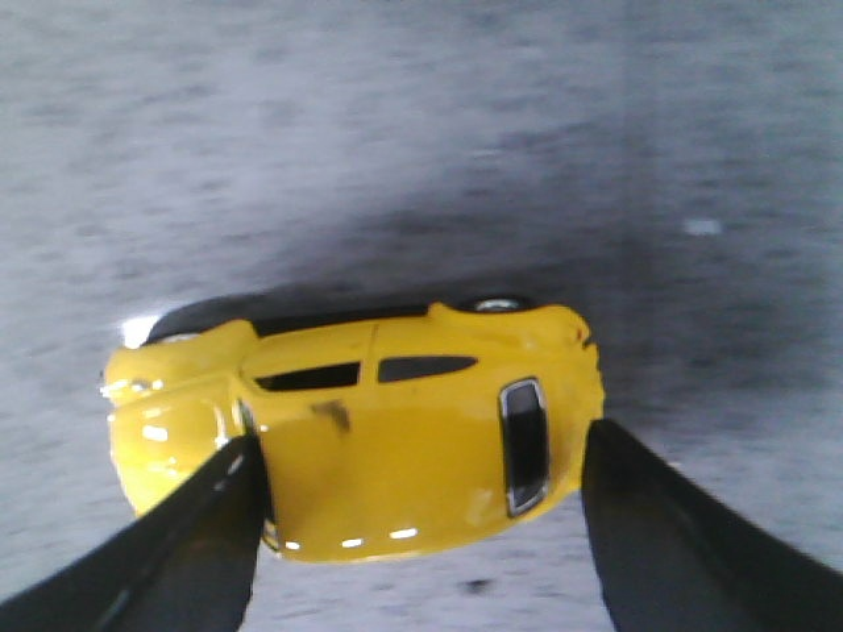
Question: In the left-right direction, how far is the car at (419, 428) from the fingers? Answer in centimetres.
Answer: 0.3 to the left

Question: What's the end-effector-frame vertical offset between the gripper's line and the car? Answer in centimetres.
Answer: 1.3 up

